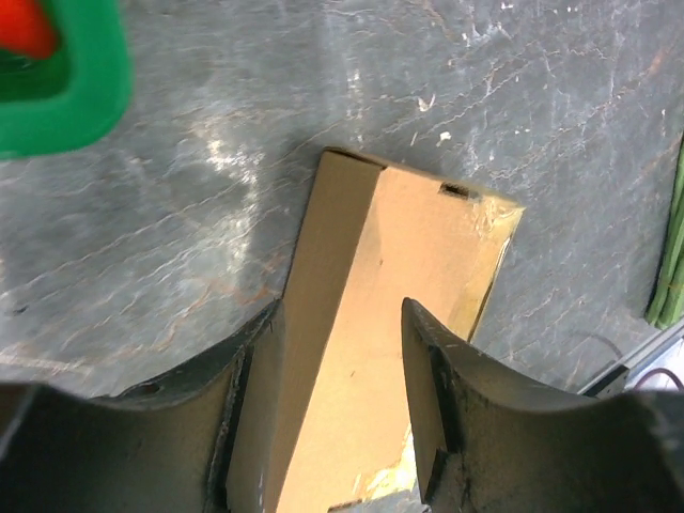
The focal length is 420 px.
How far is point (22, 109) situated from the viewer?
86mm

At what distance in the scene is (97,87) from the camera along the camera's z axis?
92 mm

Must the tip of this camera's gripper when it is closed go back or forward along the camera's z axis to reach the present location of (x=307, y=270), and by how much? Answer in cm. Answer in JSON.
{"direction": "forward", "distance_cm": 4.7}

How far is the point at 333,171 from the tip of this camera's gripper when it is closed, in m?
0.067

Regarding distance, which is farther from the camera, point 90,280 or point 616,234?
point 616,234

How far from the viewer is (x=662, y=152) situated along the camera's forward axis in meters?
0.395

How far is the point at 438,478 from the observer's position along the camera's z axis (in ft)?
0.289

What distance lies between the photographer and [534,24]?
24.3cm

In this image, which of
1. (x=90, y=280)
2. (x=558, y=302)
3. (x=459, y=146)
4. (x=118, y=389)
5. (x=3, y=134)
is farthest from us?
(x=558, y=302)

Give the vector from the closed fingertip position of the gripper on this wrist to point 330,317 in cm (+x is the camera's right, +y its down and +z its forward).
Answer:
(-0.5, 0.6, 2.6)

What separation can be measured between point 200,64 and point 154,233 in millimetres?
68

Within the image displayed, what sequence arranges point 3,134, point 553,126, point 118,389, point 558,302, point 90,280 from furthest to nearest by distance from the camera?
point 558,302 > point 553,126 > point 118,389 > point 90,280 > point 3,134

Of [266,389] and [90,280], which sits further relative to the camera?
[90,280]

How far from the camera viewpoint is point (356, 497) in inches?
8.92

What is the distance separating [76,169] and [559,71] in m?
0.280

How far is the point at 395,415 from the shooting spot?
0.713 feet

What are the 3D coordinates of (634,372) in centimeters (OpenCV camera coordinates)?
(40.2, 16.2, 58.3)

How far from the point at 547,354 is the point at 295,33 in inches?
15.11

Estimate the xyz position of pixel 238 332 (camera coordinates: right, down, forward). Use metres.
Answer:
(-0.030, 0.020, 0.113)

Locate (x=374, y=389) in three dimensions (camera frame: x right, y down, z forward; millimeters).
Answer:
(13, 64, 203)

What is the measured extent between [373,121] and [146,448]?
0.185 metres

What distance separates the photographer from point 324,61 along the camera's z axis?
18.3 centimetres

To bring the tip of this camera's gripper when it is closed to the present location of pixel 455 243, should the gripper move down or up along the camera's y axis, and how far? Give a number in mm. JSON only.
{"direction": "up", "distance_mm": 26}

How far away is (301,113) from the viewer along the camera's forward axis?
186mm

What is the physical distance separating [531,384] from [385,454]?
17.0cm

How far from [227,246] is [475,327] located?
0.443 ft
